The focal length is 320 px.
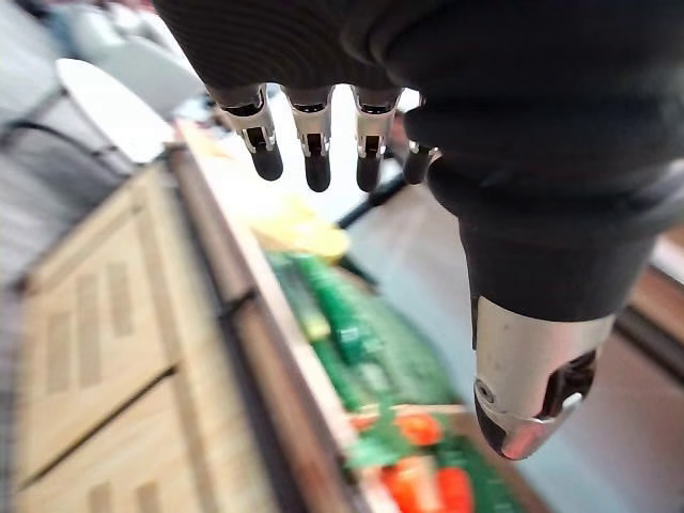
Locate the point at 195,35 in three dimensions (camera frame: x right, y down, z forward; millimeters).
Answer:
(-33, -49, 69)

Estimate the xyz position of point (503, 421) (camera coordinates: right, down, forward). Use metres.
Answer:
(0.047, 0.048, 0.099)

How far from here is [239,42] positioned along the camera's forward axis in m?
0.070

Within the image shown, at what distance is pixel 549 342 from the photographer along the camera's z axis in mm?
74

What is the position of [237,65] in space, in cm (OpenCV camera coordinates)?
(-2.7, -4.7, 7.7)

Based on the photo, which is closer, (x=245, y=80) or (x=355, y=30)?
(x=355, y=30)

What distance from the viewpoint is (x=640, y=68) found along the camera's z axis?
1.60 inches

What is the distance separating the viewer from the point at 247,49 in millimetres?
71

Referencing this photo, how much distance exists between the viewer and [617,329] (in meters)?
0.673

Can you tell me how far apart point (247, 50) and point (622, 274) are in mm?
89

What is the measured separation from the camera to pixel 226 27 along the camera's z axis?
0.066 metres

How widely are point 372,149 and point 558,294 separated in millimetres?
116

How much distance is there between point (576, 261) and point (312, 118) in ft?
0.384

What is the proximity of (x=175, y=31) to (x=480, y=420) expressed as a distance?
0.447ft

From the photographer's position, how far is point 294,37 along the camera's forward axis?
0.067 meters

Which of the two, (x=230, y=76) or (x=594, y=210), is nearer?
(x=594, y=210)

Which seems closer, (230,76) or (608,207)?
(608,207)

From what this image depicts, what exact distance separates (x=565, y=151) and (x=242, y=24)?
0.064 meters

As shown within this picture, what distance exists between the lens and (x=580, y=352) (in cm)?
7.5

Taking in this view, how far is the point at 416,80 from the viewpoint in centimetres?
5.7
